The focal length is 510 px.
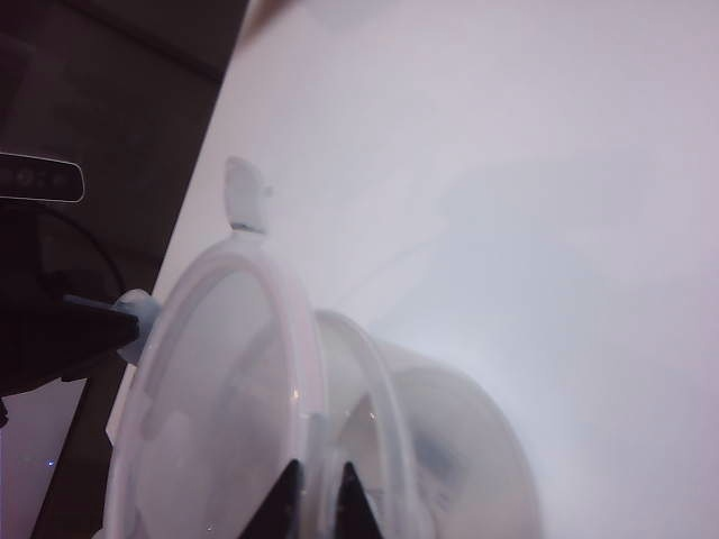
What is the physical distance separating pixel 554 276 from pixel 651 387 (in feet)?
0.188

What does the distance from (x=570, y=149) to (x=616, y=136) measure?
0.020 meters

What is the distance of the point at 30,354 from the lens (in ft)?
0.769

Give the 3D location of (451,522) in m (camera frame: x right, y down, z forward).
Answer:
(0.032, 0.097, 0.196)

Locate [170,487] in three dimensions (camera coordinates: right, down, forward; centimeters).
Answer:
(-7.4, 8.3, 19.3)

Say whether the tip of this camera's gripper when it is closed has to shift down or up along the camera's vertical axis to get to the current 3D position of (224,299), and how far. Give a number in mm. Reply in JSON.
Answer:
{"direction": "up", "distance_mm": 23}

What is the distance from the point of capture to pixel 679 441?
0.155 m

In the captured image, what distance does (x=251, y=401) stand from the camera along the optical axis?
0.676 ft

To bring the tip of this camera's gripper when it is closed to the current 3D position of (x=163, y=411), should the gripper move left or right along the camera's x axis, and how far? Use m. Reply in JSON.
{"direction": "left", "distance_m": 0.073}

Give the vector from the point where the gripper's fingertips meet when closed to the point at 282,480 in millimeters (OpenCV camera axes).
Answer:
(-5, -1, -8)

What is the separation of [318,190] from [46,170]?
0.651 ft

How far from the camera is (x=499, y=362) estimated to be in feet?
0.717

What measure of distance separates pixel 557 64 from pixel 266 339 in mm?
185

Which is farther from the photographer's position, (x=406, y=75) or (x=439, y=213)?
(x=406, y=75)

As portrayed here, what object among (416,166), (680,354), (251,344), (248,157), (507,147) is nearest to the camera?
(680,354)

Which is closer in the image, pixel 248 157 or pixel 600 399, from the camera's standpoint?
pixel 600 399

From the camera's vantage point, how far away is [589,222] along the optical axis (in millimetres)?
203

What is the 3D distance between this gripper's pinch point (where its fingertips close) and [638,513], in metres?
0.118

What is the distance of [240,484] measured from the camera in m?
0.192

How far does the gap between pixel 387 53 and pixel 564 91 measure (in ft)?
0.640

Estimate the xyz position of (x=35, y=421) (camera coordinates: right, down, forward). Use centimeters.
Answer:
(-78.3, 36.5, 121.4)

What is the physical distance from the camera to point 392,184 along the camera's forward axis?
0.332 meters

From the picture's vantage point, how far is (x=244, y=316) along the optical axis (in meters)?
0.220

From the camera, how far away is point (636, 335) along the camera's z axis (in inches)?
6.89

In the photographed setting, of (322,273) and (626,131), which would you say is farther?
(322,273)

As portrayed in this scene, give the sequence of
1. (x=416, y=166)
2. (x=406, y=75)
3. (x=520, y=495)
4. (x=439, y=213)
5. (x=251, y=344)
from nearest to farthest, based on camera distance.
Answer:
1. (x=520, y=495)
2. (x=251, y=344)
3. (x=439, y=213)
4. (x=416, y=166)
5. (x=406, y=75)

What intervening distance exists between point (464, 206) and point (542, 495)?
0.142 meters
